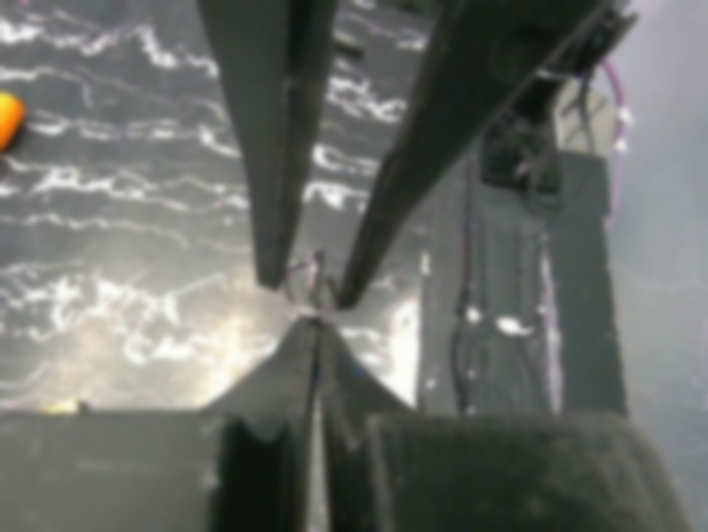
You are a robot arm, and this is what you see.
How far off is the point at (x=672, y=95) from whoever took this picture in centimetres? Approx. 50.7 cm.
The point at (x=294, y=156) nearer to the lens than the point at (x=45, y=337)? Yes.
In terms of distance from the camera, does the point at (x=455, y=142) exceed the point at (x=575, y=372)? No.
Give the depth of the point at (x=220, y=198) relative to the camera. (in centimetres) Approx. 39.8 cm.
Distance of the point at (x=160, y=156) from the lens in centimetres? Approx. 40.7 cm.
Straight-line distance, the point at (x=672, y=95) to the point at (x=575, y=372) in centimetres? Approx. 33.1 cm.
